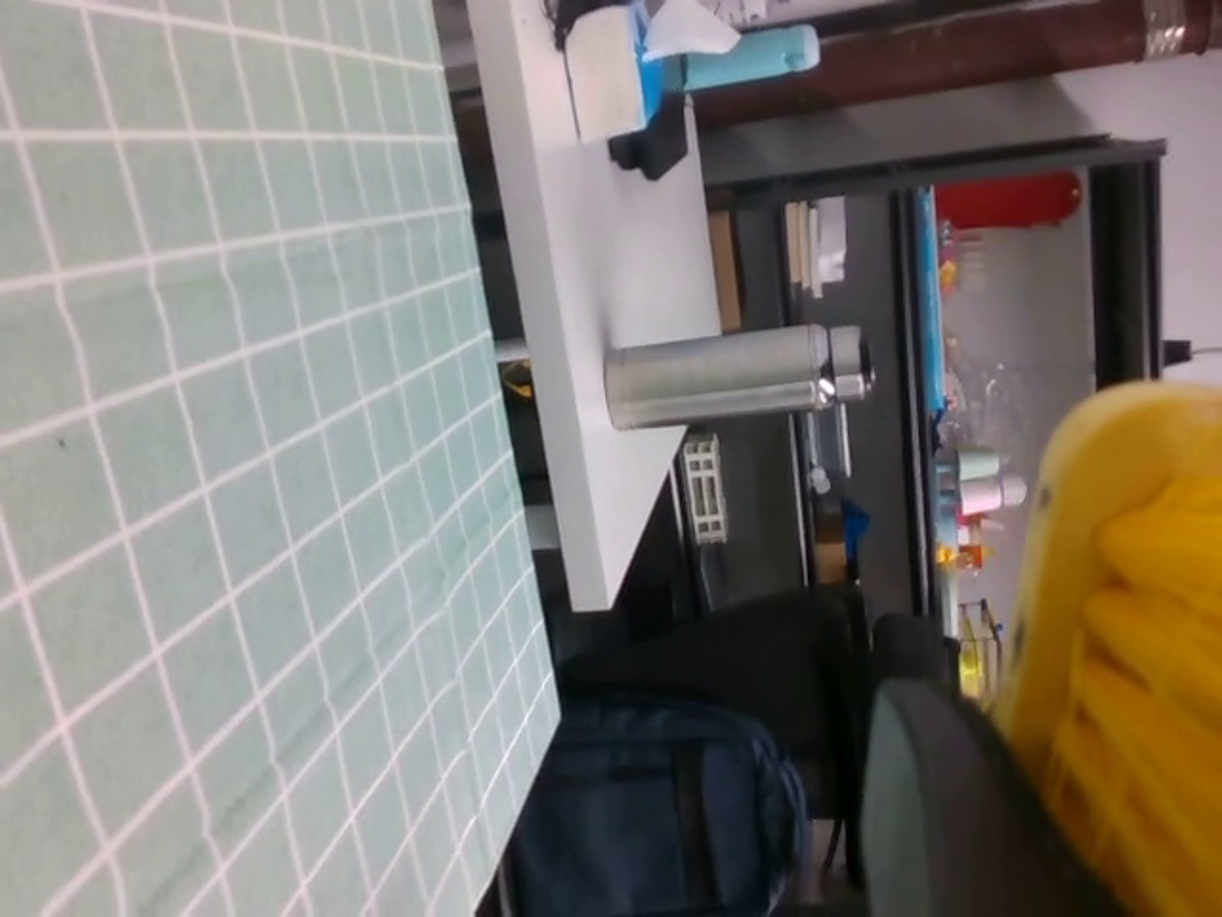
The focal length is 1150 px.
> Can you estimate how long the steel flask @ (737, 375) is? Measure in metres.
0.24 metres.
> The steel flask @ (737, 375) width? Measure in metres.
0.07 metres.
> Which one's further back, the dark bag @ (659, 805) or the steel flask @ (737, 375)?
The dark bag.
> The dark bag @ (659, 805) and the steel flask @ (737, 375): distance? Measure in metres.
0.75 metres.
